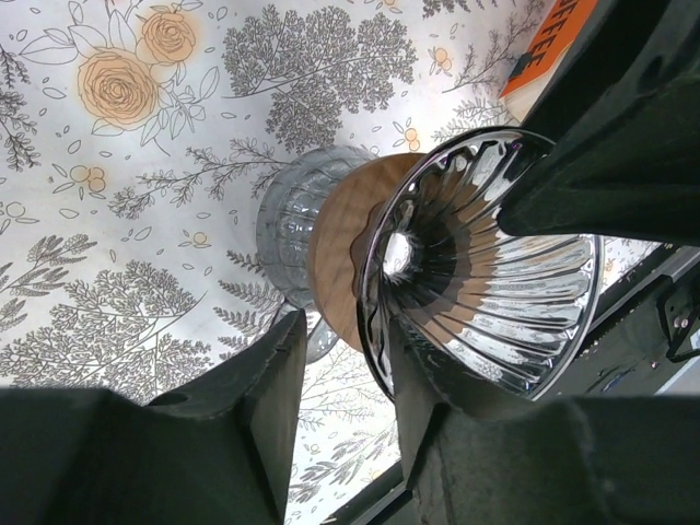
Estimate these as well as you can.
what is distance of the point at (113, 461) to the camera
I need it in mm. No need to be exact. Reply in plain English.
I'd estimate 37 mm.
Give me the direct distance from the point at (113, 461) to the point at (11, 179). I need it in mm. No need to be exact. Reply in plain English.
They're about 251 mm apart.
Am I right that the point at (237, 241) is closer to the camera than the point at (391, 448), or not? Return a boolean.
true
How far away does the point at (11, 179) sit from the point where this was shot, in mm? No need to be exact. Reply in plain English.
222 mm or so.
